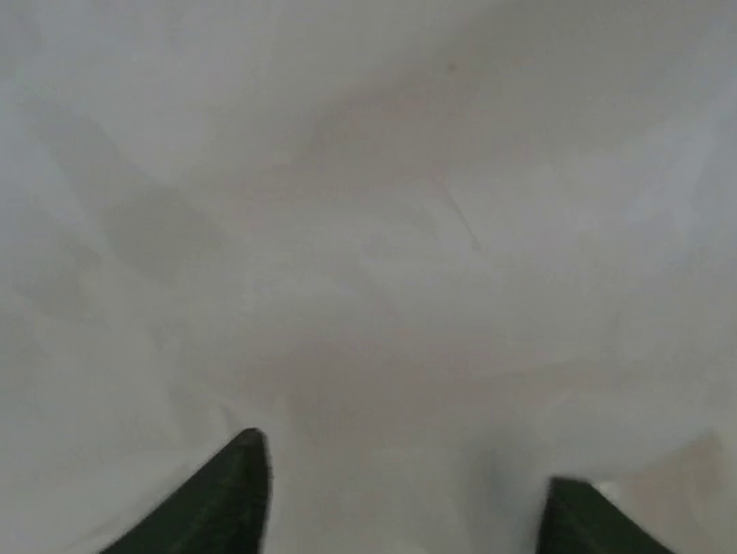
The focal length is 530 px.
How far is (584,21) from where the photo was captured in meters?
0.136

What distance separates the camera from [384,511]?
160mm

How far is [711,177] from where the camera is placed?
134 millimetres

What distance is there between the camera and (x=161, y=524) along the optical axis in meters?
0.071

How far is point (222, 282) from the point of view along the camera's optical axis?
0.531 ft

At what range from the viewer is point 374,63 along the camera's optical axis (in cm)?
14.3

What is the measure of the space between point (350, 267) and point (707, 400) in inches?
4.07

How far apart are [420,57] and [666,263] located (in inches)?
3.36

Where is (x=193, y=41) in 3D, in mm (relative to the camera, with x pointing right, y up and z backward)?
(-51, 68, -153)

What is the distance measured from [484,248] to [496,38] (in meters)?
0.056

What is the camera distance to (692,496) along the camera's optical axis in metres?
0.143

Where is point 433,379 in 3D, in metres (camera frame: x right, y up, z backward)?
(0.019, -0.029, -0.153)

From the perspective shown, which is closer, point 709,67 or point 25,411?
point 709,67

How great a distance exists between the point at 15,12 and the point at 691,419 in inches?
9.31

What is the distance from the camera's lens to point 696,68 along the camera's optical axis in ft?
0.433

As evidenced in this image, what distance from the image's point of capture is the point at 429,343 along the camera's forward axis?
5.97 inches

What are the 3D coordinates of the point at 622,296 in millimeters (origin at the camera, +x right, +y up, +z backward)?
(68, -5, -141)

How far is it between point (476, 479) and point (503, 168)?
0.293 feet

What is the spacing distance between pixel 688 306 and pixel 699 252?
1.5cm
